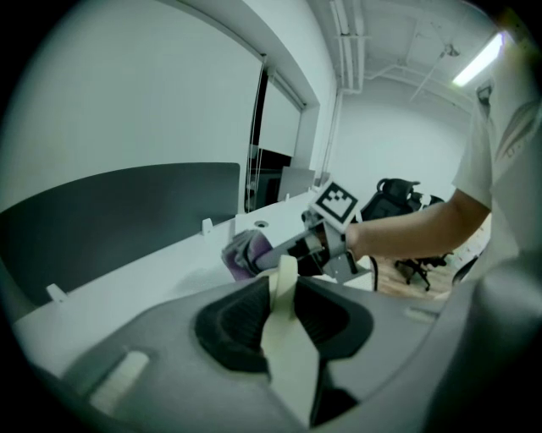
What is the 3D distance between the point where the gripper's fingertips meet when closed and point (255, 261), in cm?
9.4

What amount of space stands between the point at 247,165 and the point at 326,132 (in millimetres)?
1817

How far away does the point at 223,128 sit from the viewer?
1.783 ft

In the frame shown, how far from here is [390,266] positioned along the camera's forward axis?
157.1cm

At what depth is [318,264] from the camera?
7.20 inches

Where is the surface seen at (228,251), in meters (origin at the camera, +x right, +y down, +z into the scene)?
(-0.077, 0.058, 0.196)

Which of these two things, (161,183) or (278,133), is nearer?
(161,183)

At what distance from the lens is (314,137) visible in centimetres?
129.0

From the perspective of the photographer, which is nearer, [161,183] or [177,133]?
[161,183]

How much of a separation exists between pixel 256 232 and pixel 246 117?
75.1 centimetres

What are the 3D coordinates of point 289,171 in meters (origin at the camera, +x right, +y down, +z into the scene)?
(0.092, -0.306, 0.845)

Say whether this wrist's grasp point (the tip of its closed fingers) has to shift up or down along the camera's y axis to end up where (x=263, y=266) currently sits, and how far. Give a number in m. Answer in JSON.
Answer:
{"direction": "down", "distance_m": 0.025}

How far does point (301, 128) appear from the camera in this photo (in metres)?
1.315

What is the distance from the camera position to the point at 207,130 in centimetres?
48.1

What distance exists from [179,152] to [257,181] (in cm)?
64.8

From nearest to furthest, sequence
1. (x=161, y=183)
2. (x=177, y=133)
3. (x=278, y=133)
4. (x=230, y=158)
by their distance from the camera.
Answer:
(x=161, y=183) < (x=177, y=133) < (x=230, y=158) < (x=278, y=133)

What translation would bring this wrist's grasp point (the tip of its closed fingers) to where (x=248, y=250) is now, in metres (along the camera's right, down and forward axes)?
(-0.049, 0.000, 0.079)

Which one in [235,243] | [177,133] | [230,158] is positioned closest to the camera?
[235,243]

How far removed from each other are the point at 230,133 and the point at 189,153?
25.9 centimetres

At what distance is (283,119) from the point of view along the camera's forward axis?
102.1 cm

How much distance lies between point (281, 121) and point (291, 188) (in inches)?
25.47

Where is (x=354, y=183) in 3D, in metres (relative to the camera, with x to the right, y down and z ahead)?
(1.610, -0.671, 2.340)

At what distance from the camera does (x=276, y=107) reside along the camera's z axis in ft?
2.874

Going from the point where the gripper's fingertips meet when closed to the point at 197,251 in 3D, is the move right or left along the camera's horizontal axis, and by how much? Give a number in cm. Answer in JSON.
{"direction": "left", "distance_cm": 25.3}

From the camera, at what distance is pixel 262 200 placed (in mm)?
1175

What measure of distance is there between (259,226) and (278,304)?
0.478 m

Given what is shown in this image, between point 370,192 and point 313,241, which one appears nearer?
point 313,241
